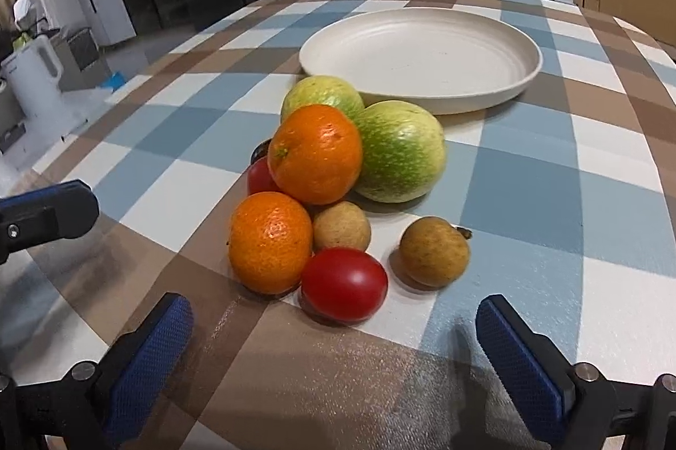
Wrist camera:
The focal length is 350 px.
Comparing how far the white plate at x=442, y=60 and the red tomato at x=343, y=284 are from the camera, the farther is the white plate.
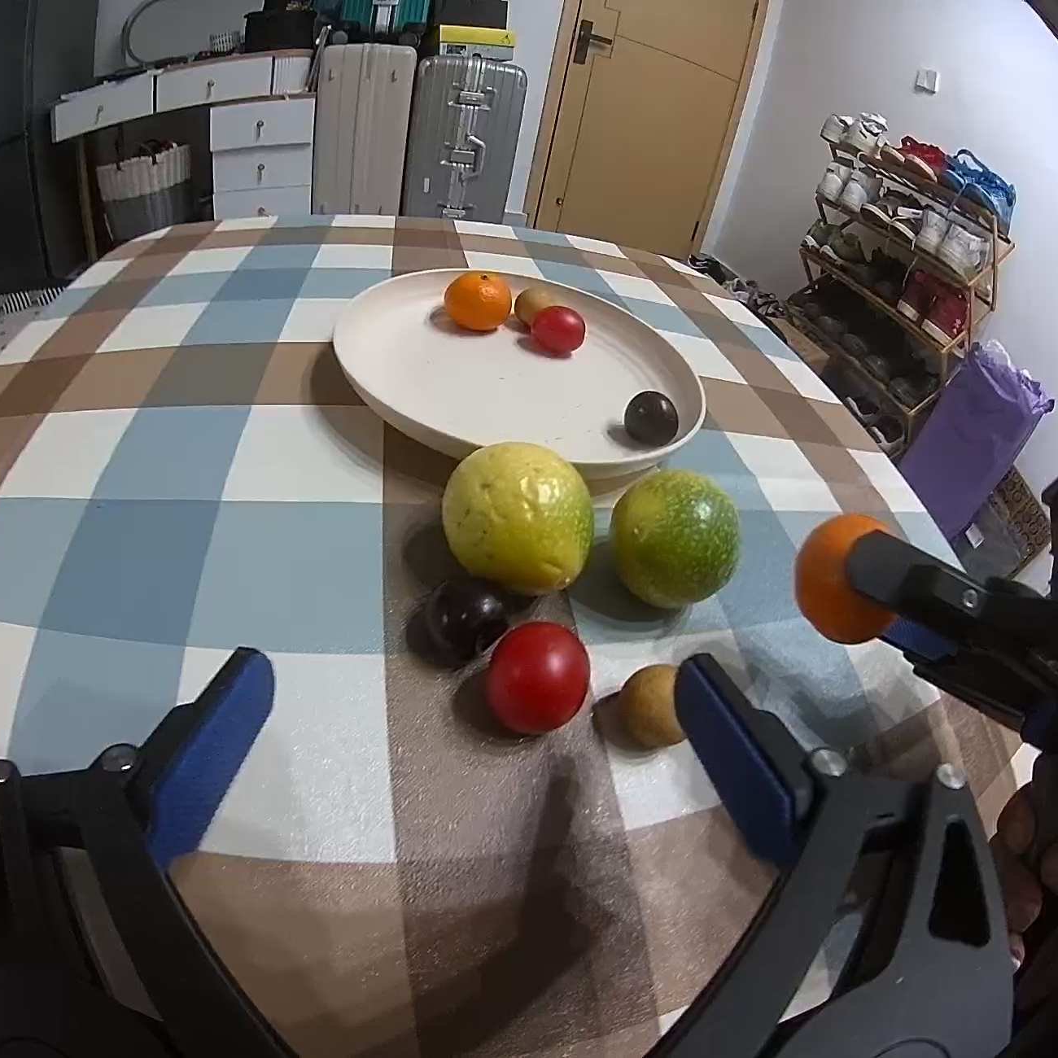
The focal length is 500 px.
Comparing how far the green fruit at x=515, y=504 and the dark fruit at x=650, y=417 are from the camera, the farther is the dark fruit.
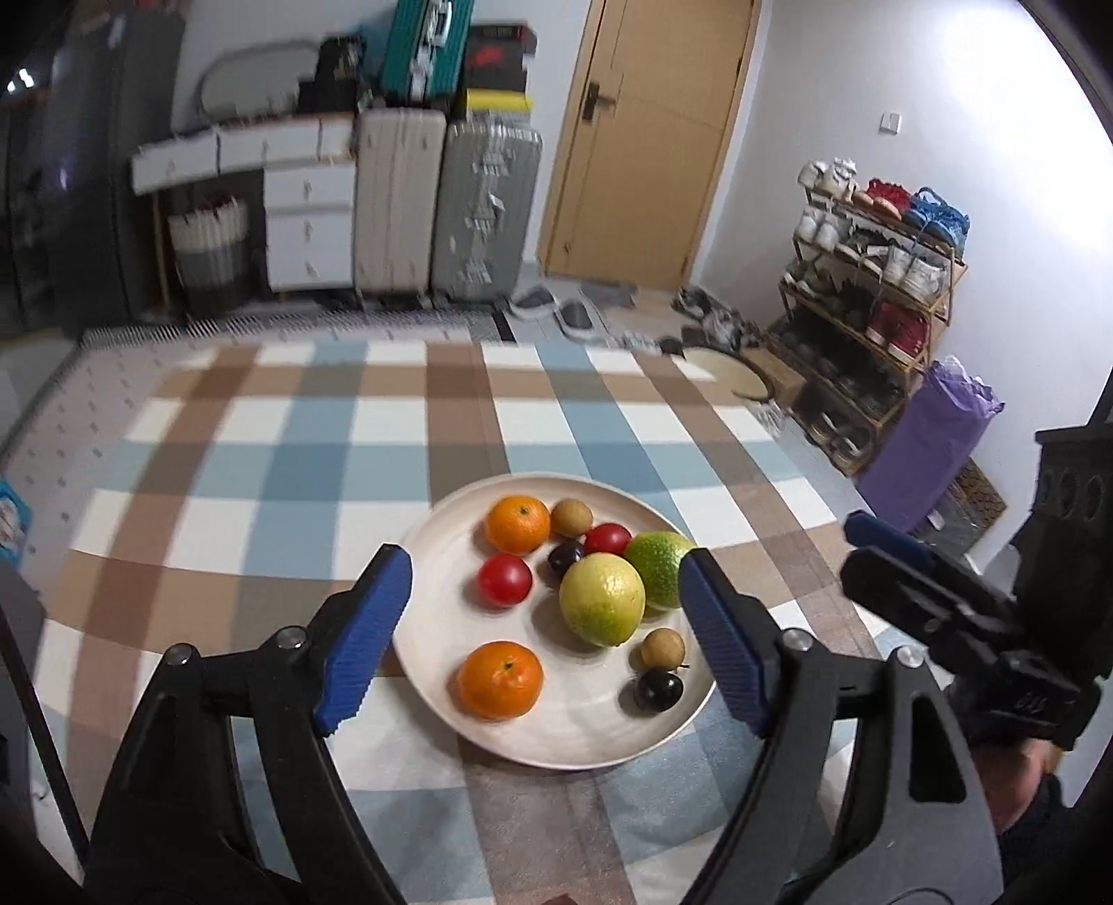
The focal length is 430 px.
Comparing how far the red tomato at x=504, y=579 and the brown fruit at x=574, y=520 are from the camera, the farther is the brown fruit.
